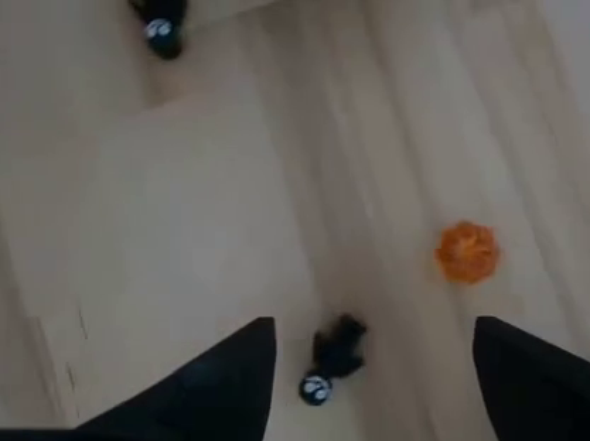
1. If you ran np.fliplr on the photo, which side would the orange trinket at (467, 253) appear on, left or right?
Left.
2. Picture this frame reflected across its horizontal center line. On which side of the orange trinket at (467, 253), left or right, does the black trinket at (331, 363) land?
Left.
